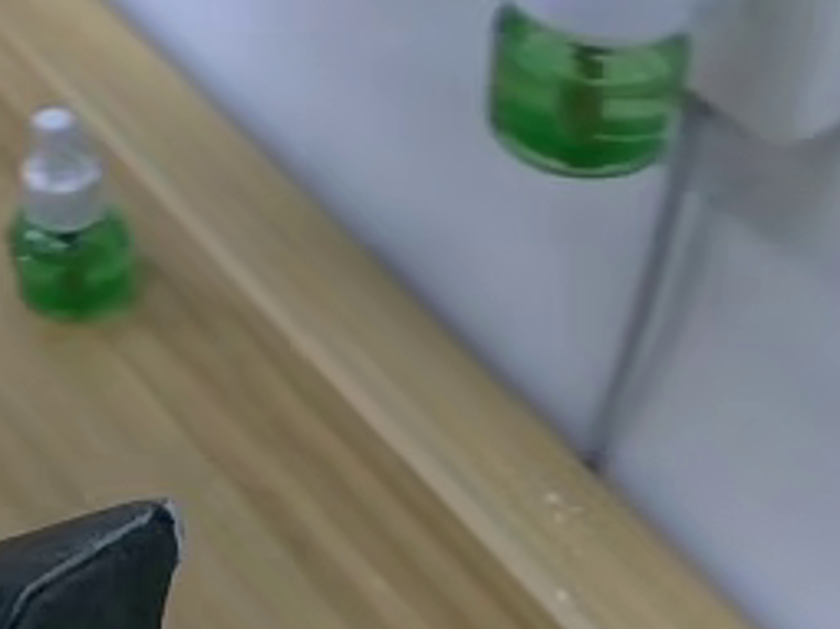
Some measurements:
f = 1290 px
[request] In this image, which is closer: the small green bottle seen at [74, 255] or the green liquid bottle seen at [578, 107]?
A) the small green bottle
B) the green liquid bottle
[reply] B)
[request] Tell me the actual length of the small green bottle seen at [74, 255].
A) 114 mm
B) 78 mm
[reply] B)
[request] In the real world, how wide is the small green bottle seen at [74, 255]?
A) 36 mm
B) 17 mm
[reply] A)
